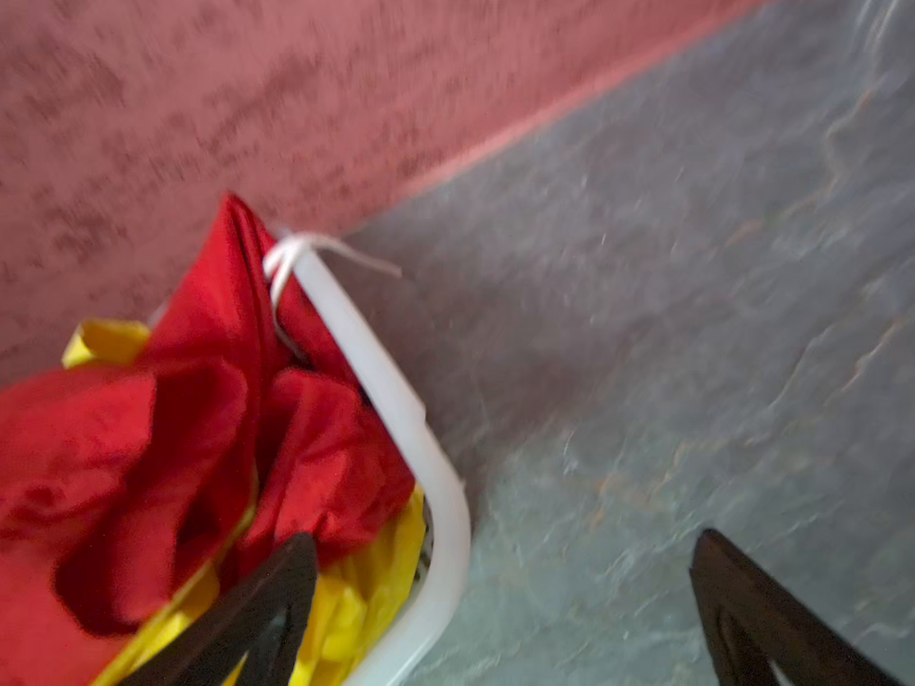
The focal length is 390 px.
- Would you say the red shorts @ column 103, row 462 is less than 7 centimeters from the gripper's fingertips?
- Nope
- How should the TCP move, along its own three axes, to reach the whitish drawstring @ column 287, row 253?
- Left: 12.3 centimeters; up: 2.3 centimeters; forward: 16.5 centimeters
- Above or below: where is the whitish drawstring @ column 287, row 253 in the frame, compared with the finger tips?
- Above
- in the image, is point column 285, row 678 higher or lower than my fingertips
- Lower
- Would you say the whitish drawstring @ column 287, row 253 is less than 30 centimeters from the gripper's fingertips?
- Yep
